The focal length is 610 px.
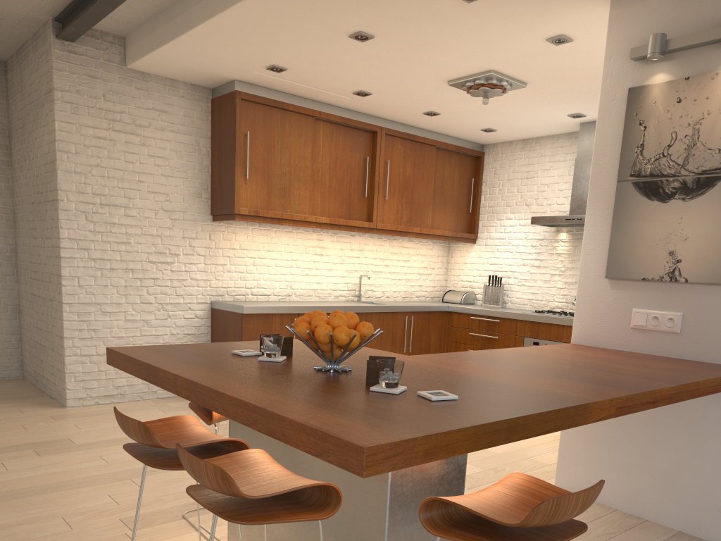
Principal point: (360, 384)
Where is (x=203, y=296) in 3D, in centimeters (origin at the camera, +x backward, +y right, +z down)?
(-583, -149, -84)

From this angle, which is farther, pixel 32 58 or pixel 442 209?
pixel 442 209

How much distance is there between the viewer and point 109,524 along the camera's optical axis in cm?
302

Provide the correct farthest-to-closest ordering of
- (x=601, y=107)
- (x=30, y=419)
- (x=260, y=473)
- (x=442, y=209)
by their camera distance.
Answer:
1. (x=442, y=209)
2. (x=30, y=419)
3. (x=601, y=107)
4. (x=260, y=473)

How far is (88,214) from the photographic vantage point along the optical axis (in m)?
5.05

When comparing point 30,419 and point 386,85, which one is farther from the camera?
point 386,85

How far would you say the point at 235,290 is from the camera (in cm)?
604

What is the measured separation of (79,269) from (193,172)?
1352mm

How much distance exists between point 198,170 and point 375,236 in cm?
224

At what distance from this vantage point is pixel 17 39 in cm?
517

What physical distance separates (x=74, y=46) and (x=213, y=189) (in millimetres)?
1491

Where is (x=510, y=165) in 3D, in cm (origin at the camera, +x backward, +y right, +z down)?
(-710, 173, -253)

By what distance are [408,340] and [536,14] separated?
3703mm

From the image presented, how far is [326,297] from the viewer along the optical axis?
6773mm

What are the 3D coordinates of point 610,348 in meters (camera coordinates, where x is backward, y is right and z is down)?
(-3.51, 1.43, -0.21)

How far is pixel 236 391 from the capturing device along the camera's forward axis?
1861 mm

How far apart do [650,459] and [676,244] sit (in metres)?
1.16

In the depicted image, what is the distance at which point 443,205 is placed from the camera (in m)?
7.16

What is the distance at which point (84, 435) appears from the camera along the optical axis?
14.7ft

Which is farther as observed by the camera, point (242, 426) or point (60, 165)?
point (60, 165)

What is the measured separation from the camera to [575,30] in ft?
12.5

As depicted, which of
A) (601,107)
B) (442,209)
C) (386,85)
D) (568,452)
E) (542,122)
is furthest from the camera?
(442,209)

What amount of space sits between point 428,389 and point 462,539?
0.55 m
